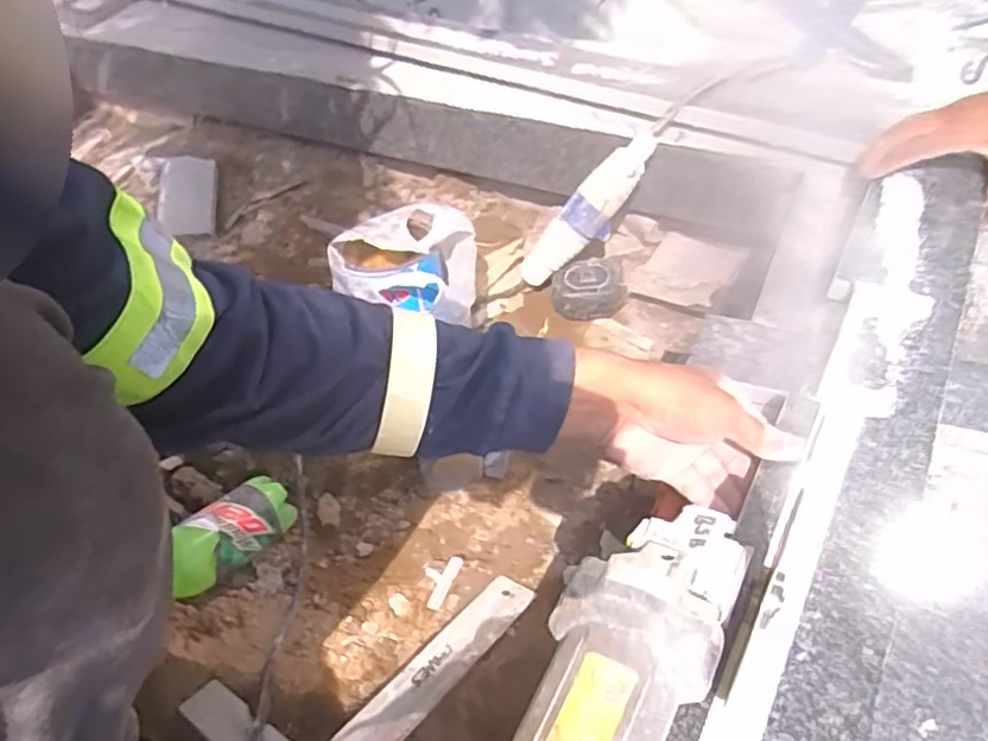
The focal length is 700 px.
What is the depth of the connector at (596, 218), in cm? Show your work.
Edge pixels: (653, 133), (531, 287)
Physical size ≈ 22.3 cm
Size in the image = sqrt((653 - 531)^2 + (287 - 133)^2) = 196 px
Depth = focal length * physical size / size in the image = 700 * 22.3 / 196 = 79.6 cm
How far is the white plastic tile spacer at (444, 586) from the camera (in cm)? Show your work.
Edge pixels: (456, 555), (428, 609)
Physical size ≈ 5.3 cm
Size in the image = sqrt((456 - 428)^2 + (609 - 555)^2) = 61 px
Depth = focal length * physical size / size in the image = 700 * 5.3 / 61 = 60.8 cm
